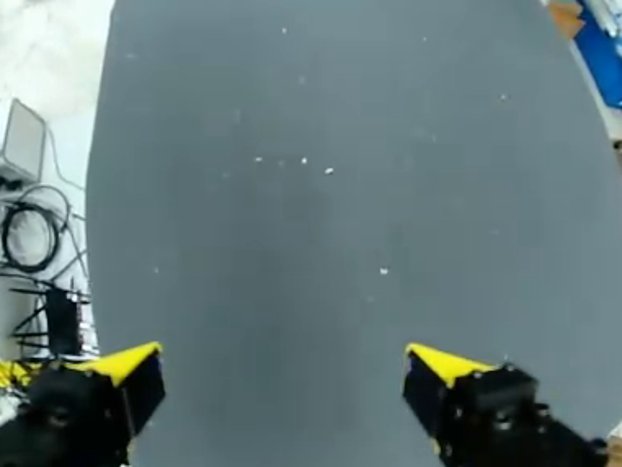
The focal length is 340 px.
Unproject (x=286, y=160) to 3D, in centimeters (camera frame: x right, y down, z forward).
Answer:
(-2.0, -6.2, 28.7)

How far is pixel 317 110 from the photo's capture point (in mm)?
300

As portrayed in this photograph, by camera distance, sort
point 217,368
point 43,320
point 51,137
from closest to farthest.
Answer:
point 217,368 → point 43,320 → point 51,137

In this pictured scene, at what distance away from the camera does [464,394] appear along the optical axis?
71 mm

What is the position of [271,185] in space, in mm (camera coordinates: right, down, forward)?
(-32, -40, 282)

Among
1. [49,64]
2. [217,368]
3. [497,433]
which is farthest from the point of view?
[49,64]

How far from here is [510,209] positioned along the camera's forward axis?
0.31 metres

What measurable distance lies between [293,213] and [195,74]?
16.6 cm

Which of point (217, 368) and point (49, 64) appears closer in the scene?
point (217, 368)

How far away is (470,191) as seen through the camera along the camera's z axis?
30.9 cm

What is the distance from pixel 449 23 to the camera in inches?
13.77

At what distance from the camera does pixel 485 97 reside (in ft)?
1.10

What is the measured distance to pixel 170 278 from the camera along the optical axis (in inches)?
10.14

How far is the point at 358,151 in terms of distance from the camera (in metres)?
0.30

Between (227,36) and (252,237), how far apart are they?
0.21 metres

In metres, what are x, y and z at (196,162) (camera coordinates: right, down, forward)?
(-0.097, -0.060, 0.276)

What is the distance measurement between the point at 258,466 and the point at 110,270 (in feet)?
0.69

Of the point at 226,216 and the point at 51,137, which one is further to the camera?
the point at 51,137

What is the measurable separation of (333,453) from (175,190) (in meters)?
0.26

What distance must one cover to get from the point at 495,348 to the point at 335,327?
0.17 meters

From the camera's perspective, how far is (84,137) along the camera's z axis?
2.892ft

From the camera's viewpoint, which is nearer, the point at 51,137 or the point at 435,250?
the point at 435,250

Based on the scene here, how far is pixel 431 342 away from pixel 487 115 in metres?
0.25
